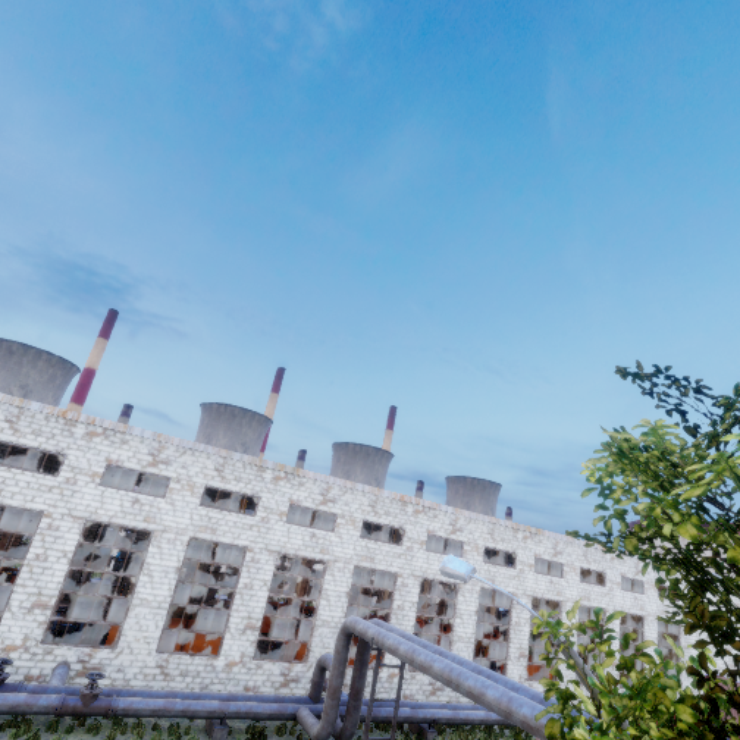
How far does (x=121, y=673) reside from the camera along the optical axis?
790 inches

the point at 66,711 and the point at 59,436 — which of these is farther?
the point at 59,436

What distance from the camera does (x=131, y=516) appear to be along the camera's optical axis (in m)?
21.8

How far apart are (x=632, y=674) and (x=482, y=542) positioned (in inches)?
1128

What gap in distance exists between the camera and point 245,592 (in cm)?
2307

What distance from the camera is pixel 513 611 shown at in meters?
29.7

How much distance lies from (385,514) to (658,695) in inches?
986

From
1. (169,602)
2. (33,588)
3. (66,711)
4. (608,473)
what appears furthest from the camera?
(169,602)

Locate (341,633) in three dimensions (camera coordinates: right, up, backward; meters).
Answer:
(-1.09, -10.28, -17.63)

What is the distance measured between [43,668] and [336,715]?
488 inches

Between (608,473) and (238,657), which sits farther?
(238,657)

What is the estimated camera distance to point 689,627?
11.7 ft

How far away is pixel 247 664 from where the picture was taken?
22260mm

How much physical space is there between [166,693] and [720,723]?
66.1ft

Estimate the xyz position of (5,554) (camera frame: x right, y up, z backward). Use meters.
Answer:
(-25.98, -13.35, -33.49)

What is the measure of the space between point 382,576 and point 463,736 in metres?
23.9

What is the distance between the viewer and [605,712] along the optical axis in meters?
3.00

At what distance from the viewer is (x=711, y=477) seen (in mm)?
3572

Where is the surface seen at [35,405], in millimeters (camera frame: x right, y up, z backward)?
(-14759, -1732, -21124)

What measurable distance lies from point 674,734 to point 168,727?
20.7 meters

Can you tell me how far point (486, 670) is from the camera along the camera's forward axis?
12199mm

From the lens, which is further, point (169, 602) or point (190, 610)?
point (190, 610)

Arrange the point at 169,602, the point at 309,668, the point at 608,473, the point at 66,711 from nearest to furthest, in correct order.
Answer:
the point at 608,473, the point at 66,711, the point at 169,602, the point at 309,668
